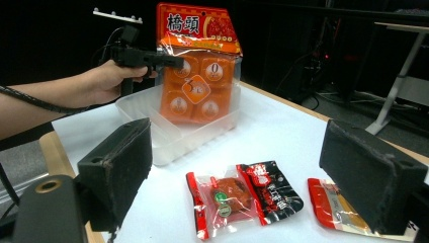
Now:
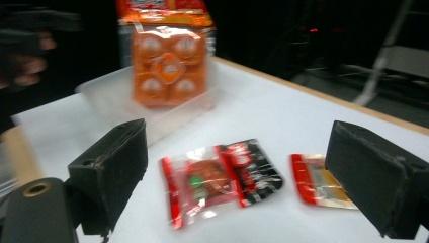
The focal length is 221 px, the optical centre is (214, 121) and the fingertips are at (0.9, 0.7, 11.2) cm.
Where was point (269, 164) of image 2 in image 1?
[288, 186]
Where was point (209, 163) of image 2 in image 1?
[232, 181]
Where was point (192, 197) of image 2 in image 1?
[217, 212]
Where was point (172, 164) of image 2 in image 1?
[198, 179]
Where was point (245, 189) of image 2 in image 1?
[265, 208]
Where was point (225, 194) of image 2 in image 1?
[246, 212]
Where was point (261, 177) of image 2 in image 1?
[280, 198]
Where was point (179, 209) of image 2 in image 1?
[205, 221]
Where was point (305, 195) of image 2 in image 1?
[322, 219]
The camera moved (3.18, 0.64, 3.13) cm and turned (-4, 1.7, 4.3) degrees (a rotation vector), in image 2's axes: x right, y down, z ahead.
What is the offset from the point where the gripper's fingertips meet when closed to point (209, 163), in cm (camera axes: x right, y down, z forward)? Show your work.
Same point in image 1: (232, 181)
Lens distortion: small
Corrected for the turn = (232, 181) rotated by (4, -1.7, -4.3) degrees = (229, 163)
Disparity in x = 229 − 209 = 20 px
Pixels from centre = 229 − 214 = 15 px
Depth = (focal length × move right − pixels from centre × move ahead) ÷ disparity = (221 × 3.18 − 15 × 3.13) ÷ 20 = (702.78 − 46.95) ÷ 20 = 655.83 ÷ 20 = 32.8 cm
Right of the camera ≈ -0.6 cm
Down from the camera ≈ 6.3 cm
From the fingertips = (right, down, depth) − fingertips = (-0.6, 6.3, 32.8) − (0.9, 0.7, 11.2) = (-1.5, 5.6, 21.6) cm
Is that point where the fingertips would close? no
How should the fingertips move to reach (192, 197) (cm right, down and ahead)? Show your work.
Same point in image 1: (217, 212)
Lens distortion: small
Corrected for the turn = (217, 212) rotated by (4, -1.7, -4.3) degrees = (217, 194)
Disparity in x = 217 − 192 = 25 px
Pixels from centre = 217 − 214 = 3 px
Depth = (focal length × move right − pixels from centre × move ahead) ÷ disparity = (221 × 3.18 − 3 × 3.13) ÷ 25 = (702.78 − 9.39) ÷ 25 = 693.39 ÷ 25 = 27.7 cm
Right of the camera ≈ -2.7 cm
Down from the camera ≈ 9.7 cm
From the fingertips = (right, down, depth) − fingertips = (-2.7, 9.7, 27.7) − (0.9, 0.7, 11.2) = (-3.6, 9.0, 16.5) cm
Is that point where the fingertips would close? no
